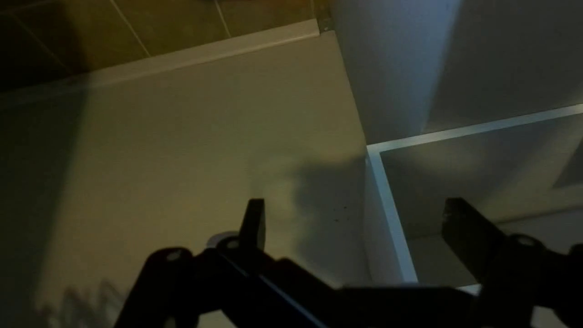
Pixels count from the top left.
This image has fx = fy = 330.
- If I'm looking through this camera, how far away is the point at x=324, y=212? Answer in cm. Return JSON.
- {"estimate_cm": 81}
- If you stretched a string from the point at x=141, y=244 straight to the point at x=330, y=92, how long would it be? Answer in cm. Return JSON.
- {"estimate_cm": 68}
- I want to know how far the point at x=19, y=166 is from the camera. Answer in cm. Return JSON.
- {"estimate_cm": 108}
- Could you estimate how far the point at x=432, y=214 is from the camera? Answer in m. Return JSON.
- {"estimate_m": 0.62}
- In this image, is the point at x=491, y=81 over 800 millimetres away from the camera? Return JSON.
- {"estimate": false}
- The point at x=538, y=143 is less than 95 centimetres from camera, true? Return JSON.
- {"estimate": true}
